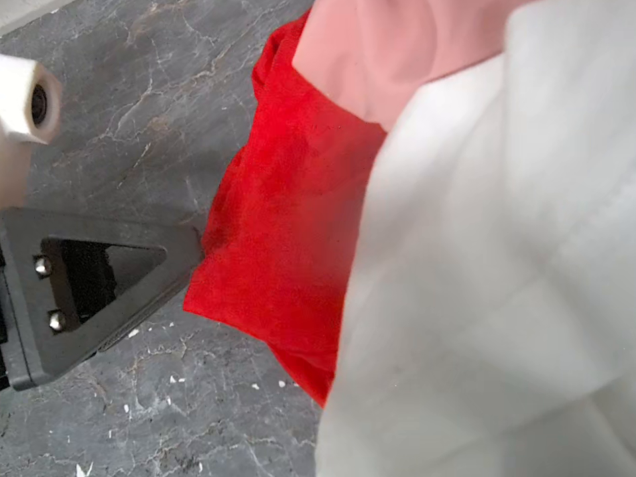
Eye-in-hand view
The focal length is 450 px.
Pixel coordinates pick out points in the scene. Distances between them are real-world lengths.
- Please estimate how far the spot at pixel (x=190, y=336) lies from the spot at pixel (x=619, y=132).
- 19.8 cm.
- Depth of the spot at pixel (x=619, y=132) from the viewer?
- 8.2 cm.
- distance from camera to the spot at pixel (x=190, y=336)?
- 22.9 cm.
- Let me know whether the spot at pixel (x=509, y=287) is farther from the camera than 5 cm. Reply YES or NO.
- YES.
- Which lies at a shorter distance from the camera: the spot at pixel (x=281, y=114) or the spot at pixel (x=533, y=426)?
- The spot at pixel (x=533, y=426).
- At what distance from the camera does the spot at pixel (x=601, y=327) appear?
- 8.7 cm.
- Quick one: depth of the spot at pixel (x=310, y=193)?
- 18.9 cm.
